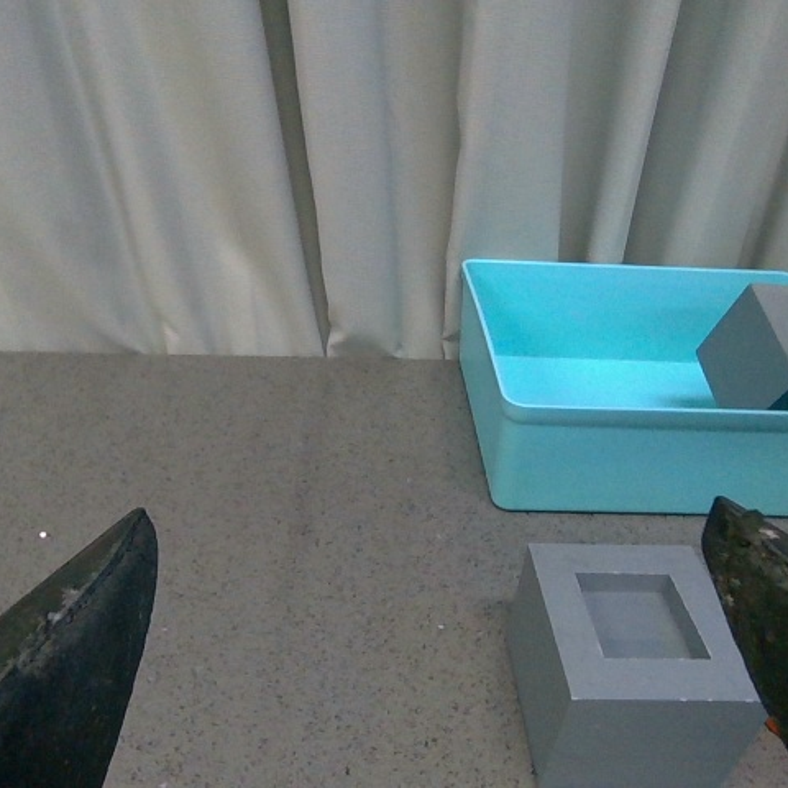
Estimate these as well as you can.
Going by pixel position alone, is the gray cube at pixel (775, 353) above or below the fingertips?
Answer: The gray cube at pixel (775, 353) appears above the fingertips in the camera image.
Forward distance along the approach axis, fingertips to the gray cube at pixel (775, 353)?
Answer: Counting only the direction the gripper points, the gray cube at pixel (775, 353) is ahead of the jaw tips by 0.323 m.
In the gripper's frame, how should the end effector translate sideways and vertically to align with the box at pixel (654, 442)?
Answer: Aligning the claw with the box at pixel (654, 442) in the gripper's own frame takes 0.186 m right and 0.173 m down.
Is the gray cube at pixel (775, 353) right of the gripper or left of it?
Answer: The side of the gripper that the gray cube at pixel (775, 353) is on is the right.
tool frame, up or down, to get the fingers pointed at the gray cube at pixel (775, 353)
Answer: For pointing at the gray cube at pixel (775, 353), the required vertical shift in gripper coordinates is down.
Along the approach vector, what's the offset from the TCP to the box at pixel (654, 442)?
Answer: Along the gripper's pointing direction, the box at pixel (654, 442) lies ahead of the fingertips by 0.285 m.
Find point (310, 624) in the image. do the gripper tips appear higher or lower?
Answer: The gripper tips are higher in the image.
